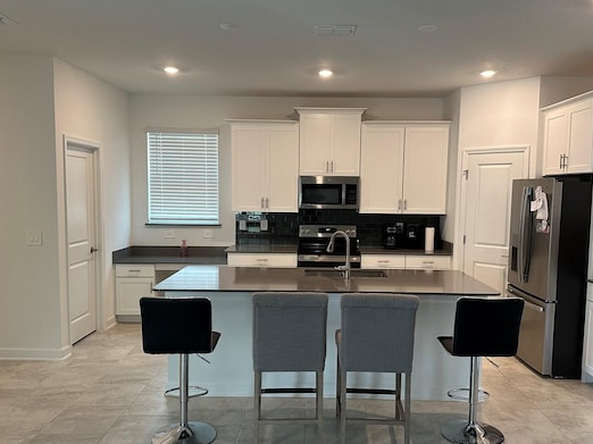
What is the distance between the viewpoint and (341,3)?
2.85 m

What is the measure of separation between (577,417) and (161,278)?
4426 mm

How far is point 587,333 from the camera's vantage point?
147 inches

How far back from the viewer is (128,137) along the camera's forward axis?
5.84 metres

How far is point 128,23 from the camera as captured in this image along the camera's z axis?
3246 mm

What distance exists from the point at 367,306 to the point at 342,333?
0.76 ft

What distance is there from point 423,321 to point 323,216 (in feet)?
8.66

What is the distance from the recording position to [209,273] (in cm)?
368

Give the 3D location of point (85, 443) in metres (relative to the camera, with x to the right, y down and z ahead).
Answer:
(-1.34, 1.41, 2.85)

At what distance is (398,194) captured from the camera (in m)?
5.49

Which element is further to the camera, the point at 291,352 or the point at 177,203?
the point at 177,203

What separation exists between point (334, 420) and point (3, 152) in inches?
146

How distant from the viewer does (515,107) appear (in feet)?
15.2

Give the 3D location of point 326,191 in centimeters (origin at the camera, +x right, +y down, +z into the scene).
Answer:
(37, -38, 552)

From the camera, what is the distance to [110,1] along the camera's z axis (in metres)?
2.87

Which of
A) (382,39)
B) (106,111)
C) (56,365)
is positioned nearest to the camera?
(382,39)

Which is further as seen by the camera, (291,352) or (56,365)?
(56,365)

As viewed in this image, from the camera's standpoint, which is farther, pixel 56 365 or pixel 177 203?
pixel 177 203

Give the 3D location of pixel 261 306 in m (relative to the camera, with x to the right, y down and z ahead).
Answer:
(-0.20, 0.50, 2.65)

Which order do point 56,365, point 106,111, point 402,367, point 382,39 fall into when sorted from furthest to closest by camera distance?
1. point 106,111
2. point 56,365
3. point 382,39
4. point 402,367

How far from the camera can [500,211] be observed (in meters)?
4.71

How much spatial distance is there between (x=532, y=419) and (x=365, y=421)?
1.33 m

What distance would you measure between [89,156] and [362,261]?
10.7 ft
